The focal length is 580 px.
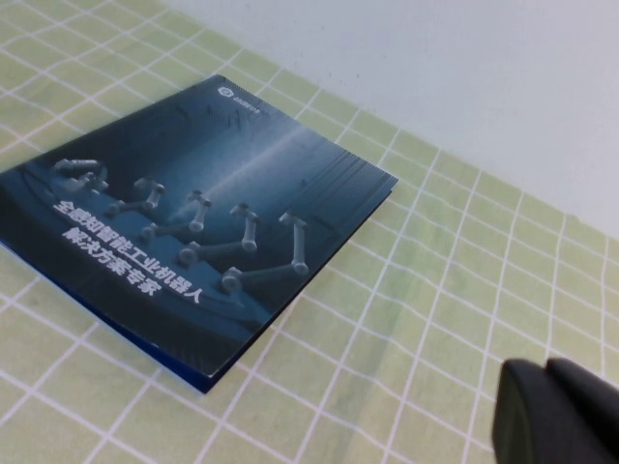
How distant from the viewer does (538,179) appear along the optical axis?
62.7cm

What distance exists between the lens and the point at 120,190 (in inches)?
17.02

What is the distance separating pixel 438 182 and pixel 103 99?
1.070 ft

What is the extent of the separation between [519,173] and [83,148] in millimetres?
436

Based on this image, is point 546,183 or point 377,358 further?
point 546,183

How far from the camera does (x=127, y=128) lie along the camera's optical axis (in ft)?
1.59

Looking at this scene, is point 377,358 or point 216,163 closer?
point 377,358

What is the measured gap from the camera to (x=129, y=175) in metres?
0.45

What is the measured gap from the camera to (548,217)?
0.62 meters

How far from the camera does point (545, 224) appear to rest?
608mm

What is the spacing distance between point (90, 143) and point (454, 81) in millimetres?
357

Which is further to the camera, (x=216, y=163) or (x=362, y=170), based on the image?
(x=362, y=170)

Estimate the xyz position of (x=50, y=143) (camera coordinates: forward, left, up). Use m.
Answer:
(0.445, 0.194, 0.076)

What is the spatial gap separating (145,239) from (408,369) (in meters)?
0.20

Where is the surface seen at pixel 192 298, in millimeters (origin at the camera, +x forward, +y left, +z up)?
(388, 76, -36)

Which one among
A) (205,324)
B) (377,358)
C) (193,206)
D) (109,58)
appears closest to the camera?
(205,324)

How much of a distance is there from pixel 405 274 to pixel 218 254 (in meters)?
0.16

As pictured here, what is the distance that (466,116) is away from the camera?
2.015ft

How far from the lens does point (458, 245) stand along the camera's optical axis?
0.53m

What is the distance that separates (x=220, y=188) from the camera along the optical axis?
0.47 m

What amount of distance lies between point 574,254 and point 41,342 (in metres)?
0.49

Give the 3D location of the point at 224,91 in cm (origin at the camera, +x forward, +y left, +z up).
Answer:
(57.3, 8.1, 14.9)

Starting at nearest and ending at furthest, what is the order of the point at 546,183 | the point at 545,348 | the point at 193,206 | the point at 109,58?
the point at 193,206
the point at 545,348
the point at 109,58
the point at 546,183
